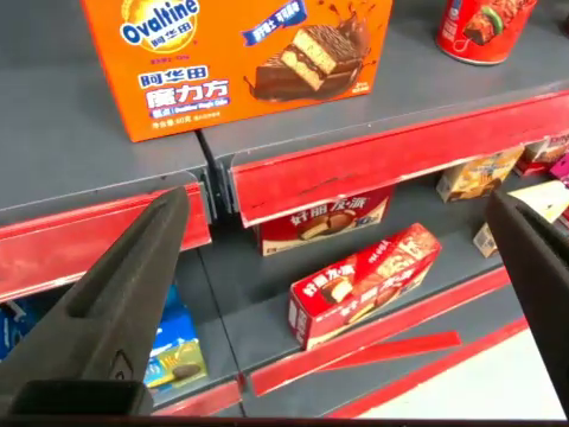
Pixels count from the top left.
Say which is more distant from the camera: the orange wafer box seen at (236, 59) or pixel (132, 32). orange wafer box seen at (236, 59)
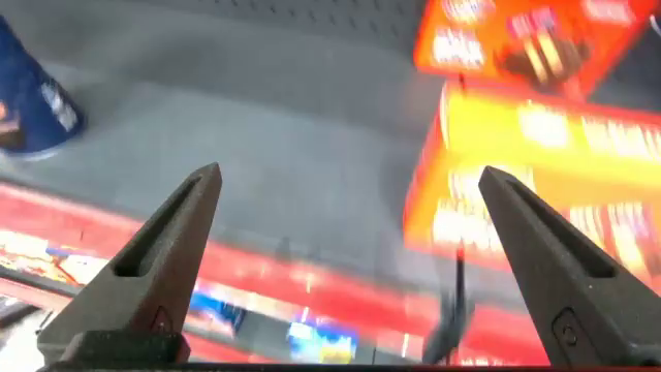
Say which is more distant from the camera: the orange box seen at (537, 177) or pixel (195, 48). pixel (195, 48)
